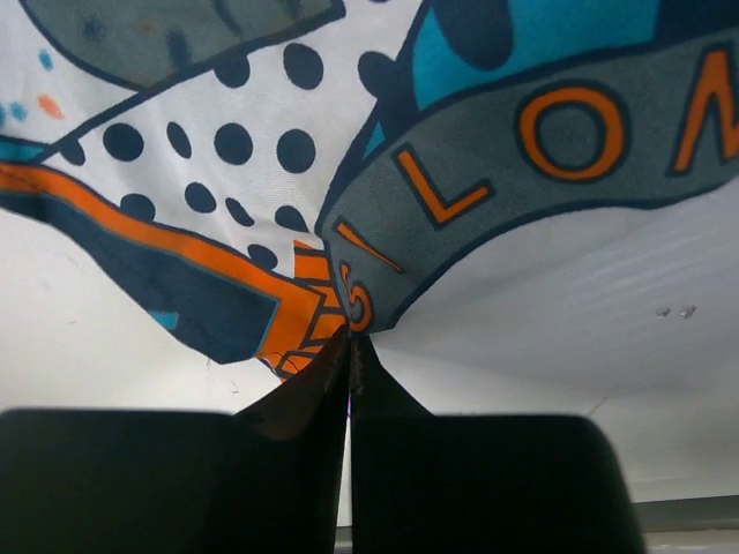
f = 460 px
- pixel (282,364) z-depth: 163 millimeters
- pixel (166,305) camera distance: 154 millimeters
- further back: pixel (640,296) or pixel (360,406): pixel (640,296)
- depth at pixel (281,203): 122 millimeters
